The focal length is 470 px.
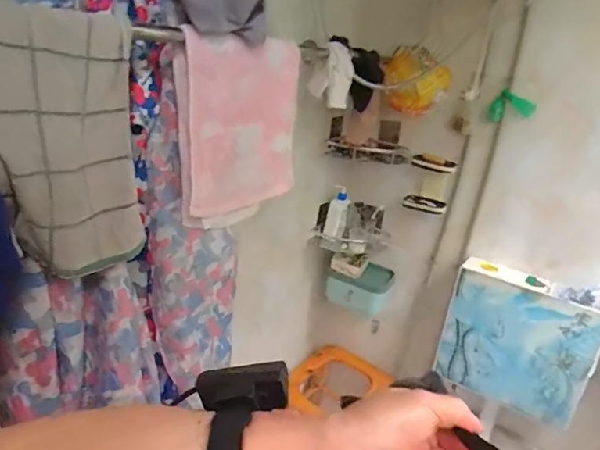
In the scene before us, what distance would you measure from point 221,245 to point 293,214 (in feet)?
1.948

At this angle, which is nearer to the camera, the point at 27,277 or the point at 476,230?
the point at 27,277

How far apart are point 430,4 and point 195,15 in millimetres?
755

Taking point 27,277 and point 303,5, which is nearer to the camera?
point 27,277

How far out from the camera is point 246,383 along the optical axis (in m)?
0.350

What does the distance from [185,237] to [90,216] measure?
0.678 feet

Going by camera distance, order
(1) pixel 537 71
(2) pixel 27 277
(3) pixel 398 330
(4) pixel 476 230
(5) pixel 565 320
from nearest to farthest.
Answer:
(2) pixel 27 277 → (1) pixel 537 71 → (5) pixel 565 320 → (4) pixel 476 230 → (3) pixel 398 330

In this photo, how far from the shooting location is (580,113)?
1096 mm

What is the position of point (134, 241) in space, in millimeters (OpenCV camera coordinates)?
(-239, 24, 673)

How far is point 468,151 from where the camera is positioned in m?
1.267

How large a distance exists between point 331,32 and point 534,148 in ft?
1.907

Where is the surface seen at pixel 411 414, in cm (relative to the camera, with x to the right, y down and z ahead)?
(7.6, 12.9, 32.0)

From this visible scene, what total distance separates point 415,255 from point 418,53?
0.636 metres

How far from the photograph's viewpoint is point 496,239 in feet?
4.307

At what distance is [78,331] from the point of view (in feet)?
2.268

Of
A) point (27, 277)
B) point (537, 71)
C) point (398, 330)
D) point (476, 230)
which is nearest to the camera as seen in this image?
point (27, 277)

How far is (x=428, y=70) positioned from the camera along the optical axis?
1.119 meters

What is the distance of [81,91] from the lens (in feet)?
1.945

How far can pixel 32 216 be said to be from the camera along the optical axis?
1.802ft

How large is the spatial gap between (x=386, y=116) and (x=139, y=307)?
853 millimetres

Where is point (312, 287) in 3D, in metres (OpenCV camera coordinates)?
(0.043, 0.213, 1.599)

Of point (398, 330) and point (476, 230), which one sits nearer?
point (476, 230)

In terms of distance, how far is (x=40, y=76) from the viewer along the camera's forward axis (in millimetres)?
525
